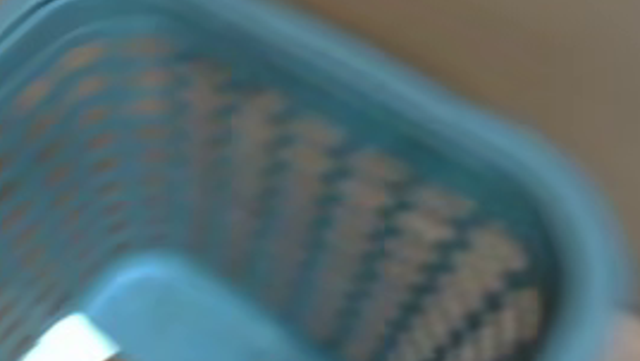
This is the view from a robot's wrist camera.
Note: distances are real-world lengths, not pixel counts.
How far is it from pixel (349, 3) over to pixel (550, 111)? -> 6.7 inches
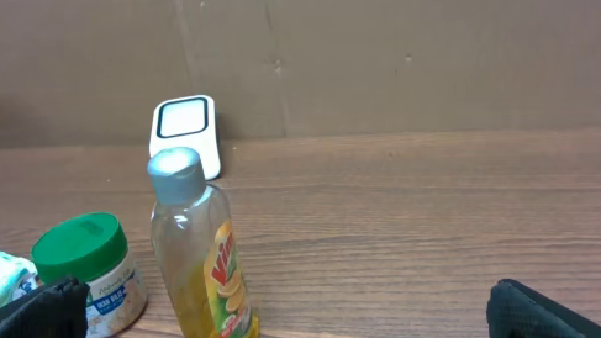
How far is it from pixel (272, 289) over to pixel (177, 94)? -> 16.8 inches
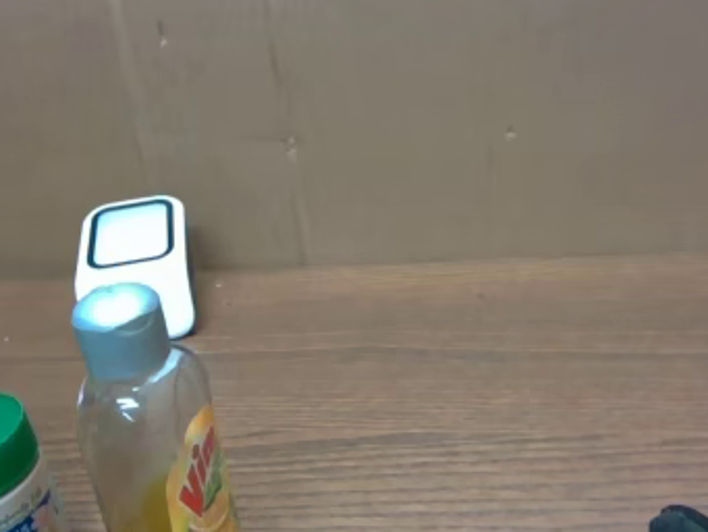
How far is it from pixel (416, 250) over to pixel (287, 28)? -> 9.0 inches
